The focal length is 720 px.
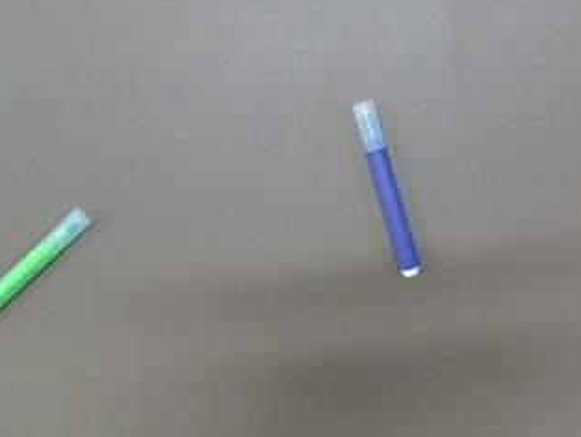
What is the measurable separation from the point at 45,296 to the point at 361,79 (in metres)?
0.291

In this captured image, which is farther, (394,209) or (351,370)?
(351,370)

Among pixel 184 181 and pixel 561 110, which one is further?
pixel 184 181

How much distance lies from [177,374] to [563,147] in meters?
0.339

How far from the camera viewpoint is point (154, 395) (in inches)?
22.58

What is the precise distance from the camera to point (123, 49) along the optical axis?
539 mm

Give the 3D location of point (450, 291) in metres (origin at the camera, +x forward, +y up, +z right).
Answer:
(0.533, -0.054, 0.120)

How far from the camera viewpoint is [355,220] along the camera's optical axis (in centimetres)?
53.5

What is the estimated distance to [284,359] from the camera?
556mm

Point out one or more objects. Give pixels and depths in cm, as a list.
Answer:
- purple pen (390,188): 51.6 cm
- green pen (23,270): 56.4 cm

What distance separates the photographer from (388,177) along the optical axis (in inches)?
20.31

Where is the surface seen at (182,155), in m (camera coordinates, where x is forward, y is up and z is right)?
(0.544, 0.047, -0.078)

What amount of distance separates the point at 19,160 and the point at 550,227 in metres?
0.399

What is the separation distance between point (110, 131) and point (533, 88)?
1.025 ft

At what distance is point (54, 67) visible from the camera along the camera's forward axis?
54.7cm

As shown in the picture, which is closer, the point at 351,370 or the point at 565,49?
the point at 565,49

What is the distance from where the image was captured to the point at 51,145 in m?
0.556

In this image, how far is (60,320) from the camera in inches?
22.63
